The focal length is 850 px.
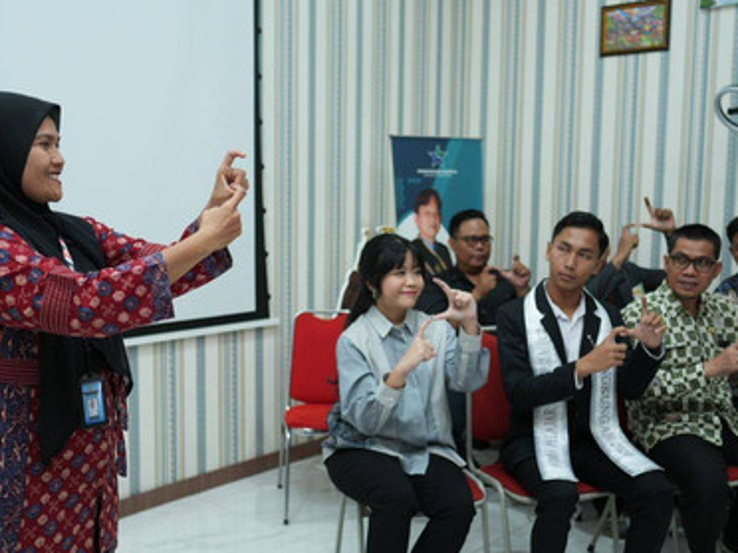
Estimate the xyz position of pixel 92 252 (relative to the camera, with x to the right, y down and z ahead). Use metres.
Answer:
(-0.53, -0.05, 1.63)

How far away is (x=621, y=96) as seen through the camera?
13.6 ft

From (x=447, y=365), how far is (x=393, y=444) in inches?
11.7

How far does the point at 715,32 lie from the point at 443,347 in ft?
7.38

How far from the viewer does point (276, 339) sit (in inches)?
161

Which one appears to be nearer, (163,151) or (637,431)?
(637,431)

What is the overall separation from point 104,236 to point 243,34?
223cm

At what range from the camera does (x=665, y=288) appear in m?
2.90

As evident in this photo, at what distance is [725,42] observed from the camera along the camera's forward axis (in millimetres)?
3830

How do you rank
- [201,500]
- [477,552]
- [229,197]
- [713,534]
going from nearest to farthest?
[229,197] → [713,534] → [477,552] → [201,500]

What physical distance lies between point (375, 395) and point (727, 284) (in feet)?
5.48

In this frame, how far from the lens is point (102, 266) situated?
1.65m

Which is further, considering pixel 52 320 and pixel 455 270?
pixel 455 270

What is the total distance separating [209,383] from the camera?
381 centimetres

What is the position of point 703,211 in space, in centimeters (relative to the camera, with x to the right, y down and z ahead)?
(154, -30, 392)

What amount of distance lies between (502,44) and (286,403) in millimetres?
2219

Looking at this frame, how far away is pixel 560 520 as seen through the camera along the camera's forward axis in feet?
8.03

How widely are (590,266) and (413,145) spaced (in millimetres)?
1952

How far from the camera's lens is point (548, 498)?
97.5 inches

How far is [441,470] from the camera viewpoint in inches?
98.6

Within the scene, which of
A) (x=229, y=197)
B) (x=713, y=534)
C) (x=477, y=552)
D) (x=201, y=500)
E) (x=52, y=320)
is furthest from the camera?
(x=201, y=500)

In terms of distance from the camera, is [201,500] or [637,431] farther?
[201,500]

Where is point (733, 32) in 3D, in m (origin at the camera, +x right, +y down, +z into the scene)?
(1.63, -1.09, 3.80)
